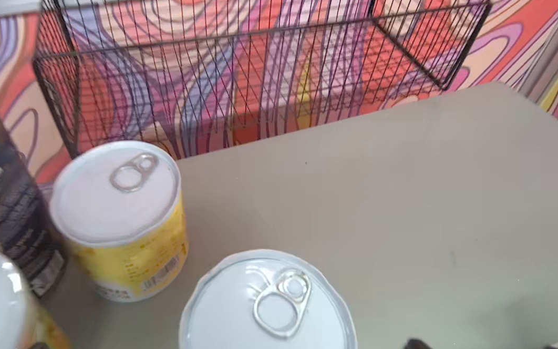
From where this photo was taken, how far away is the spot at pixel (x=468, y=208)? 29.5 cm
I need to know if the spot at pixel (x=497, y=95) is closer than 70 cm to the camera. Yes
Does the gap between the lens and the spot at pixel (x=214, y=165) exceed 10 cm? Yes
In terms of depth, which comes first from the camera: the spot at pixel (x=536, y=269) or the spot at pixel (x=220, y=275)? The spot at pixel (x=220, y=275)
